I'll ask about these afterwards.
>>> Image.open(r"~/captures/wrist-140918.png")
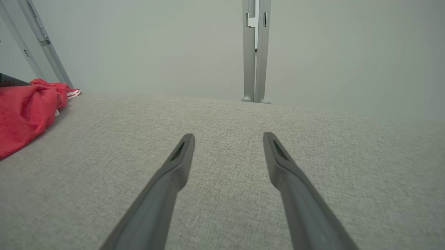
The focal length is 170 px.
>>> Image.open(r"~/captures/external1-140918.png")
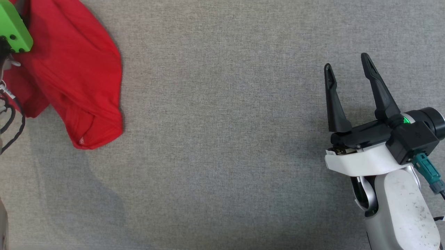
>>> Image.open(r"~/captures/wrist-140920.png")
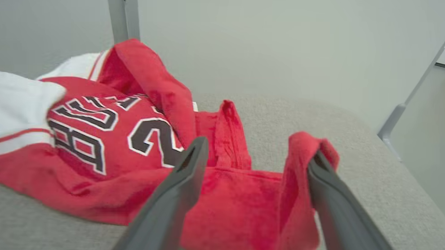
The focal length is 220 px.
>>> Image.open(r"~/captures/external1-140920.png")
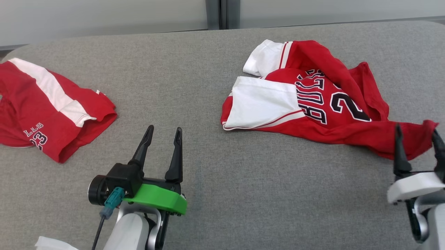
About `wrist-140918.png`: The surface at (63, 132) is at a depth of 24.9 cm.
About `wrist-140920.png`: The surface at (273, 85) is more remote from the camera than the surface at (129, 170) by 54.1 cm.
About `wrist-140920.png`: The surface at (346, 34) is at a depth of 63.9 cm.
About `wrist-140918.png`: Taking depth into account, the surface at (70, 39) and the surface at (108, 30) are 26.2 cm apart.
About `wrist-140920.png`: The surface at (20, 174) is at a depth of 18.6 cm.
